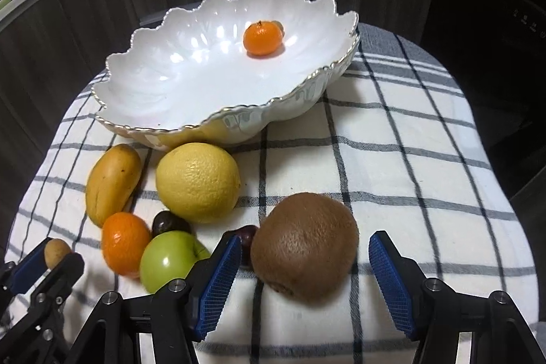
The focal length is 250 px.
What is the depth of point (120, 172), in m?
0.161
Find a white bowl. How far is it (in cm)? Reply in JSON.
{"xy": [185, 82], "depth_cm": 25.9}
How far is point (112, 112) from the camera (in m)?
0.171
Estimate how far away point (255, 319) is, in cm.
13.2
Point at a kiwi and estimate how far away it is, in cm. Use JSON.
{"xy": [304, 248], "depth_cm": 11.4}
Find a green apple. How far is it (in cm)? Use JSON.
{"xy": [171, 254], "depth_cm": 11.3}
